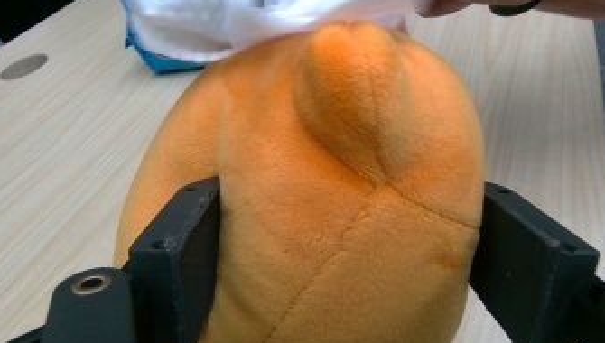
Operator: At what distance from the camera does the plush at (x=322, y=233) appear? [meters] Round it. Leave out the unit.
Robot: 0.08
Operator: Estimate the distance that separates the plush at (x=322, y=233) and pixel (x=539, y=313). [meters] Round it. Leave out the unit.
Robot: 0.04
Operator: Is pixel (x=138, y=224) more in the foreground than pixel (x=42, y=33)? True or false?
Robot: true
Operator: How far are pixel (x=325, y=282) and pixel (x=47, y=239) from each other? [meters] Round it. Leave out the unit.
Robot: 0.23
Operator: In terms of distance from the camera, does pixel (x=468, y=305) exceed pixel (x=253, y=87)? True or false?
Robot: true
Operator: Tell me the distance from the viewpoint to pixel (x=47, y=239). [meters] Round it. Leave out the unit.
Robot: 0.24
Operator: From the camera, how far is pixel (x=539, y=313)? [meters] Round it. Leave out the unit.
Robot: 0.07
